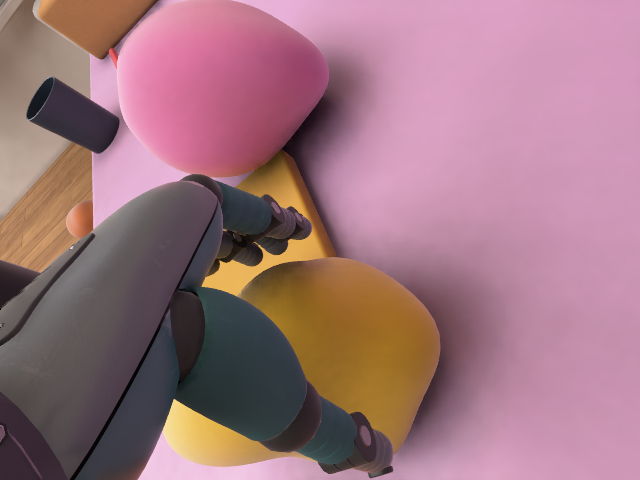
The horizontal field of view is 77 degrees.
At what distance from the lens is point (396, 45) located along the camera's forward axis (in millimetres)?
359

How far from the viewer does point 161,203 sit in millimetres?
114

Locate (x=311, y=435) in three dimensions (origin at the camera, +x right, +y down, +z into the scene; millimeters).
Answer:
(-2, 57, 118)

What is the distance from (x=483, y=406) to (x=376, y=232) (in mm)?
136

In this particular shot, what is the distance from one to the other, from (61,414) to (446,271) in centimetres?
23.6

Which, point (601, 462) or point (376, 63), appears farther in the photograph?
point (376, 63)

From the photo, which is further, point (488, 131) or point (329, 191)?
point (329, 191)

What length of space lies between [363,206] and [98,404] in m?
0.268

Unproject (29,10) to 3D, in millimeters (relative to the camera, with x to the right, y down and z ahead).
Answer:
(-1679, -1327, 2322)

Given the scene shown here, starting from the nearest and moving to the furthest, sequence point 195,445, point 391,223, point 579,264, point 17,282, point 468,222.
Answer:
point 195,445
point 579,264
point 468,222
point 391,223
point 17,282

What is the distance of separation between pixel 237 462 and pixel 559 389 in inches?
6.64

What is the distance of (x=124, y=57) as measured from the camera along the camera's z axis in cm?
28.9

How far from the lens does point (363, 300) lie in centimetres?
20.6

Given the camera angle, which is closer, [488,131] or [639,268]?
[639,268]

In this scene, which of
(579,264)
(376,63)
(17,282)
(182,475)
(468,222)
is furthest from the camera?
(17,282)

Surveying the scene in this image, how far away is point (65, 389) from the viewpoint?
67 mm

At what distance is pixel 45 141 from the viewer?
2.943 m

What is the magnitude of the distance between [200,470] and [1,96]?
127.16 inches

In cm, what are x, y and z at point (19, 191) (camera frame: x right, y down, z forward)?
(-238.0, -38.4, 318.2)

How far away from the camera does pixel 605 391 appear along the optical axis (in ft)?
0.656

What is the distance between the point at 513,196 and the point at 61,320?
254 millimetres

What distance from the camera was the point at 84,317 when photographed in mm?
77

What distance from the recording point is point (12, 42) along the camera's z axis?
2412mm
